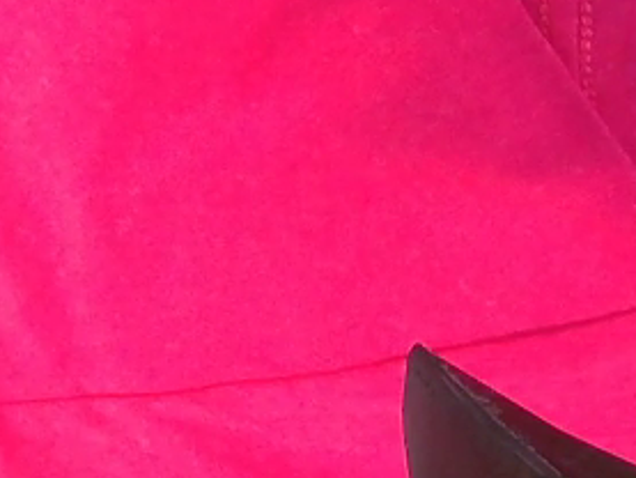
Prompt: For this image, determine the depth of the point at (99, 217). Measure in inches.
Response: 8.2

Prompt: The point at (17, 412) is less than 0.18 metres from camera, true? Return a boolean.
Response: False

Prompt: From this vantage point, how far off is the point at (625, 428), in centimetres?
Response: 21.4

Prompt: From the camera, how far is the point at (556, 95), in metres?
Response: 0.190

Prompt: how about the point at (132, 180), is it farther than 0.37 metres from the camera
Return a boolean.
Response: False

